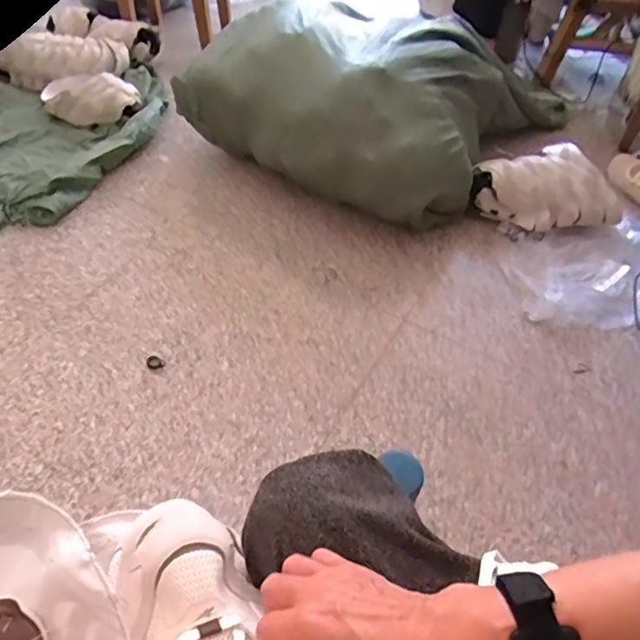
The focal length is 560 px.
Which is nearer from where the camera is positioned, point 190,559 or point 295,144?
point 190,559

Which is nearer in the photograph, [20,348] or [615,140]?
[20,348]

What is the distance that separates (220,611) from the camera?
0.39 m

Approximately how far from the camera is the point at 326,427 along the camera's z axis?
0.97 meters

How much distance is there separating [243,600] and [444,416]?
0.64m

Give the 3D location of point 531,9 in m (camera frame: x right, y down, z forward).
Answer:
(0.645, -0.949, 1.704)

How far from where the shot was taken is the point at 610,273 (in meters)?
1.20

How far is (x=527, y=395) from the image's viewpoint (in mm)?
1029

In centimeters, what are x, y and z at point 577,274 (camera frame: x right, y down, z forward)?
(55.8, -9.9, 121.1)

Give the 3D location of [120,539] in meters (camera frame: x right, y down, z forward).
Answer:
(-0.163, 0.179, 0.455)

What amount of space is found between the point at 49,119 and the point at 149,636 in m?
1.54

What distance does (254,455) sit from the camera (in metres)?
0.94

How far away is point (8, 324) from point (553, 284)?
1111 millimetres

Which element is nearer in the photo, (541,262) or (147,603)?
(147,603)

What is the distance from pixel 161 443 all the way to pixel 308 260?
1.691ft

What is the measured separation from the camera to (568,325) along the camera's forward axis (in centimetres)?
112.7

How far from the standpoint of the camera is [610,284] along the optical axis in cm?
118.6

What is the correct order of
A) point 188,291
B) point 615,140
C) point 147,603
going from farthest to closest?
point 615,140, point 188,291, point 147,603

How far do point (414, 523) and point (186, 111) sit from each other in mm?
1225

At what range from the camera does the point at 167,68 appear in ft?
6.42

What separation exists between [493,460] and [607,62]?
1419mm

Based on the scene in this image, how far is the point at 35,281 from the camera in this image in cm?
117.2

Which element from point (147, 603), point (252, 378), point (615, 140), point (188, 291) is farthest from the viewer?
point (615, 140)
